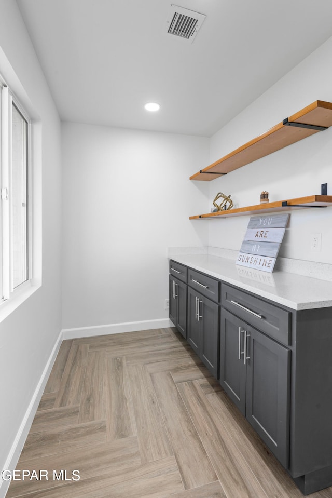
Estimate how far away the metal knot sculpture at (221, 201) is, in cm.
287.7
